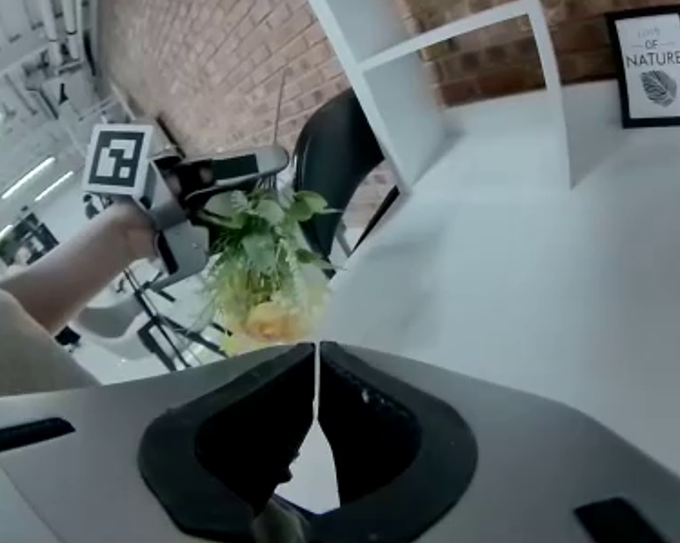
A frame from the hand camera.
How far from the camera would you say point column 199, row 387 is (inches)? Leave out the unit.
3

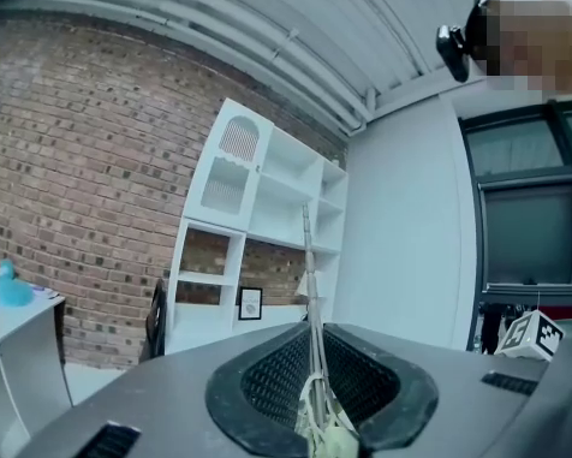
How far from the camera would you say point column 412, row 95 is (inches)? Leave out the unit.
46

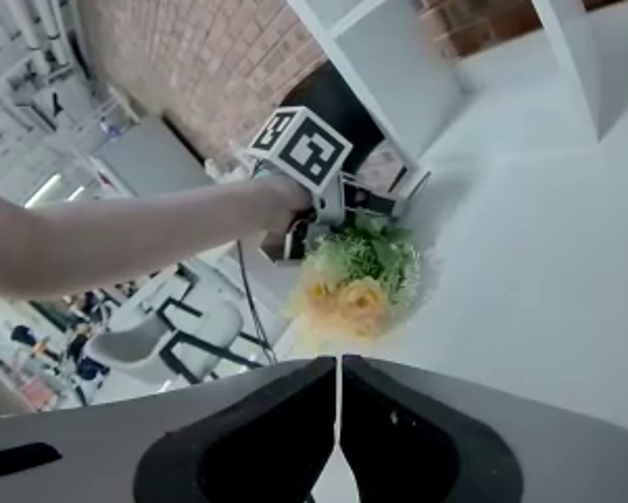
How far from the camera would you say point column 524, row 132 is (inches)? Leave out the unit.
13

